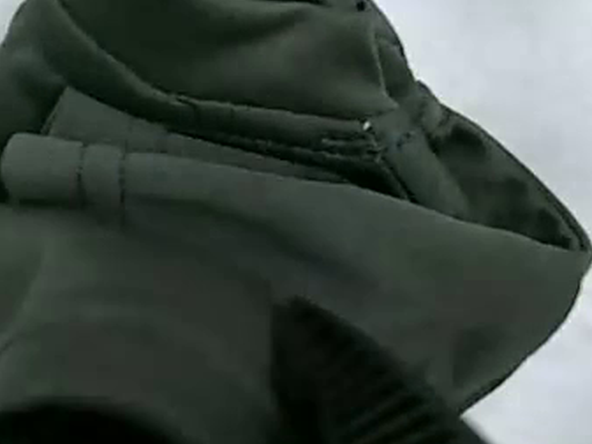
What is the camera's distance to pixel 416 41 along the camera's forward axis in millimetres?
158

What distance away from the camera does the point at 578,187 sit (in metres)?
0.17

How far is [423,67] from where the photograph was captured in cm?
15.9

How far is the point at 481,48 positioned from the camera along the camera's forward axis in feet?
0.52

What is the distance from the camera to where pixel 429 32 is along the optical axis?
0.516 feet

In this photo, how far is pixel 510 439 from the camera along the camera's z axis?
0.18 m
